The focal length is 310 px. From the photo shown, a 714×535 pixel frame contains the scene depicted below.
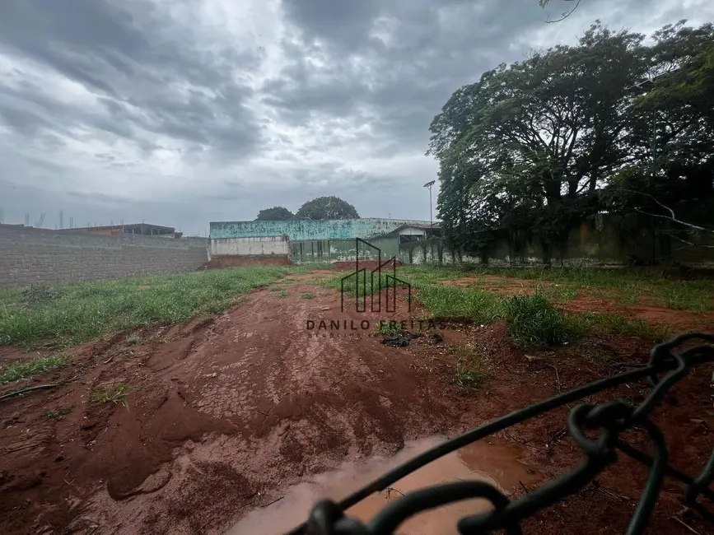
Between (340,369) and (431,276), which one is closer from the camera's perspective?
(340,369)

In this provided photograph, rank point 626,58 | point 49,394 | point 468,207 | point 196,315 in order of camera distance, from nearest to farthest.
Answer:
point 49,394
point 196,315
point 626,58
point 468,207

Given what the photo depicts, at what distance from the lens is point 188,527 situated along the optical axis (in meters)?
1.77

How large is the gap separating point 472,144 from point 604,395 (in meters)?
10.2

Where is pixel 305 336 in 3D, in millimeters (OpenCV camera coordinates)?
(-702, 945, 4301)

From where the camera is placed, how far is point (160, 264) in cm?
1498

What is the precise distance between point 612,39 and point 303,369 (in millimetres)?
11985

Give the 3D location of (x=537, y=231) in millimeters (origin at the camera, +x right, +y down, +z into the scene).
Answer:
(5836, -1159, 10125)

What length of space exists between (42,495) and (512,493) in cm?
289

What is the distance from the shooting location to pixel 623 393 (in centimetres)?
250

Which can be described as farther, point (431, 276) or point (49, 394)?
point (431, 276)

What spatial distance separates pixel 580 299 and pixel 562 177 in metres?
5.67

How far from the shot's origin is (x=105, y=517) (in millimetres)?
1823

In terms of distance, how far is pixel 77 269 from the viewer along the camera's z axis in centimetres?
1078

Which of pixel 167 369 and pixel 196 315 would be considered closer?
pixel 167 369

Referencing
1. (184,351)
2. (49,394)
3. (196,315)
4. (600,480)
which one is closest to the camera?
(600,480)

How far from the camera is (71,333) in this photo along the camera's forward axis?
4.45 metres

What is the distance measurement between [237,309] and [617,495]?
18.7ft

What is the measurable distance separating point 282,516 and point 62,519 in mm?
1268

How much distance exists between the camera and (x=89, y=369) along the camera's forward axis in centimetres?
341

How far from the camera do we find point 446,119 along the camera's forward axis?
1342 cm

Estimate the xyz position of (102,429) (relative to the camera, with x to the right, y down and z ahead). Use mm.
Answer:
(-2027, 1289, 2492)

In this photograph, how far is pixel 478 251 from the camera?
12539 mm
